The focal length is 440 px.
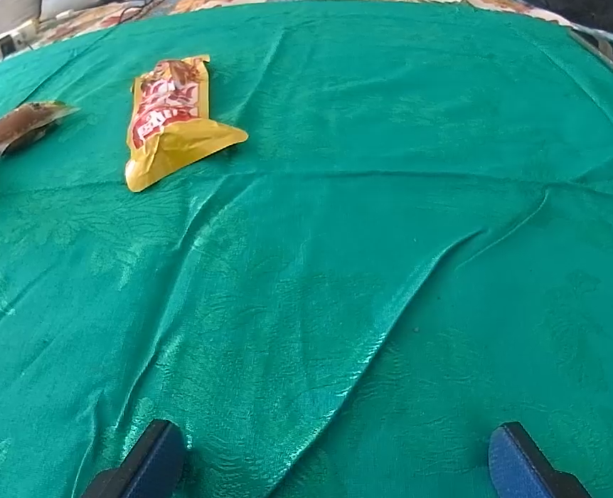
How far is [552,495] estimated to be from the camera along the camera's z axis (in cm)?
6.8

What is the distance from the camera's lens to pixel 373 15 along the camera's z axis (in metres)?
0.417

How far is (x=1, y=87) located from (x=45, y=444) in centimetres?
47.1

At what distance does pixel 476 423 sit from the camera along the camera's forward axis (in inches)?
4.46

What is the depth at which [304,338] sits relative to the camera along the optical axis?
139 millimetres

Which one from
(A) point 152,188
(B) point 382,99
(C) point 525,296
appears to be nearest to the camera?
(C) point 525,296

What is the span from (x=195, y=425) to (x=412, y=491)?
0.214ft

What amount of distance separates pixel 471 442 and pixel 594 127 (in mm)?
245

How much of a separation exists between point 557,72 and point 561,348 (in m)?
0.297

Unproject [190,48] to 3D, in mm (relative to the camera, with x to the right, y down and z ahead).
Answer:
(-107, -187, 366)

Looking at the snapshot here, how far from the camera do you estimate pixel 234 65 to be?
1.042 feet

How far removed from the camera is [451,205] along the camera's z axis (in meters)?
0.183

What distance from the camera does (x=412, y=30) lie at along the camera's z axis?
1.235ft

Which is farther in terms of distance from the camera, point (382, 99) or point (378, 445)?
point (382, 99)

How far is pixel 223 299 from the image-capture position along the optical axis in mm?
153

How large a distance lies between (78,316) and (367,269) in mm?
111

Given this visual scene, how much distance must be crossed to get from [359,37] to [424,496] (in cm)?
36.3

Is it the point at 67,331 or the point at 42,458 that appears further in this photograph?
the point at 67,331

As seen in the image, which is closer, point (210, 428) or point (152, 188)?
point (210, 428)

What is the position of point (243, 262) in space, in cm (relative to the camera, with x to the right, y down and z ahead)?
(-2.4, 0.5, 16.5)

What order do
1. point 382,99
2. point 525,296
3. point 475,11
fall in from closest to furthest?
1. point 525,296
2. point 382,99
3. point 475,11

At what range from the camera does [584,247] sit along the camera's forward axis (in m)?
0.162

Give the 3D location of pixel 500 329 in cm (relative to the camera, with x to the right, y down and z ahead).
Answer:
(6.5, 2.6, 13.6)
